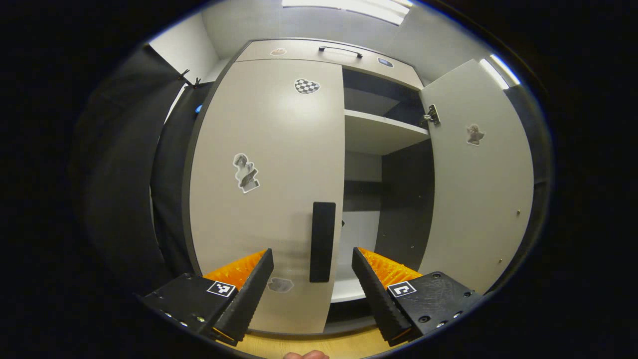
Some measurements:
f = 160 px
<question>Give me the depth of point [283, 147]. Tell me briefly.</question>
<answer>Roughly 21.9 centimetres from the viewpoint.</answer>
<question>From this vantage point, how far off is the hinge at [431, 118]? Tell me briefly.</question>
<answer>Roughly 27.4 centimetres.</answer>
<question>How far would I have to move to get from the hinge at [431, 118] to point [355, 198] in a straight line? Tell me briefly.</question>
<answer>About 37.6 centimetres, straight-line.</answer>
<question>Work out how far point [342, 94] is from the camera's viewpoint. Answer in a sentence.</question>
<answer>Its depth is about 24.6 centimetres.</answer>
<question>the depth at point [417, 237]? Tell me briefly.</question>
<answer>About 33.0 centimetres.</answer>
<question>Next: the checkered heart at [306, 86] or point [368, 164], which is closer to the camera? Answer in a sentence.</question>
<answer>The checkered heart at [306, 86] is nearer.</answer>
